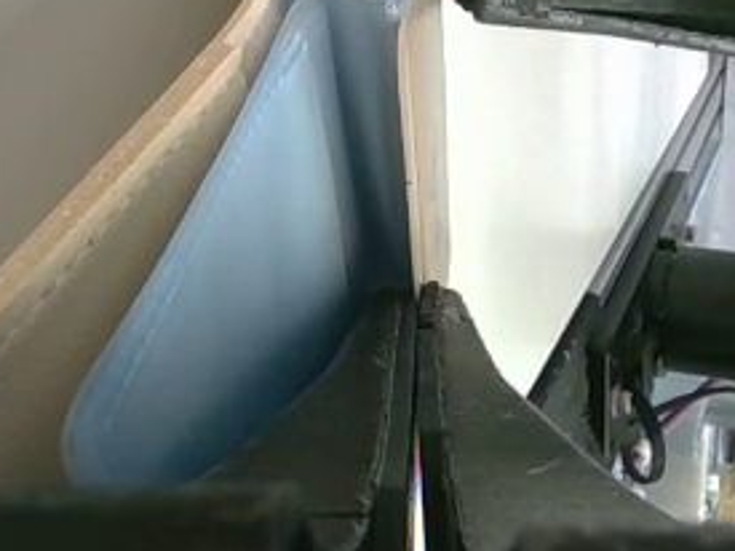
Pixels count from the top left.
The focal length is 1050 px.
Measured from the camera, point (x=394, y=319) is 13 cm away.
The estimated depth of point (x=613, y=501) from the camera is 3 cm.
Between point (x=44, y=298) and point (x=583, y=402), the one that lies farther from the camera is point (x=583, y=402).
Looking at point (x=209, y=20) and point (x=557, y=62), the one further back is point (x=557, y=62).
